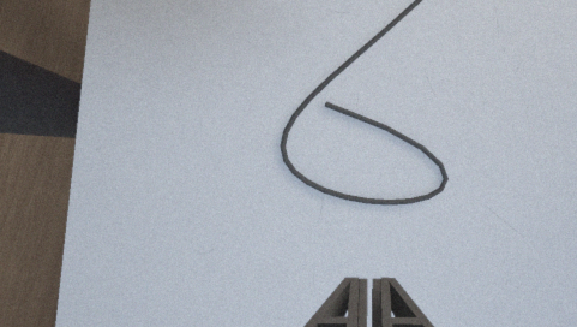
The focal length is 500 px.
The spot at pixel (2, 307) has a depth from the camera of 1169 millimetres.
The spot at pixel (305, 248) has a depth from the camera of 387 millimetres.
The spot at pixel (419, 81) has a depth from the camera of 391 millimetres.
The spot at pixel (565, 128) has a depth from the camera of 404 millimetres.
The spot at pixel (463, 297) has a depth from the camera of 400 millimetres.
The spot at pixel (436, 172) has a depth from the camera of 394 millimetres.
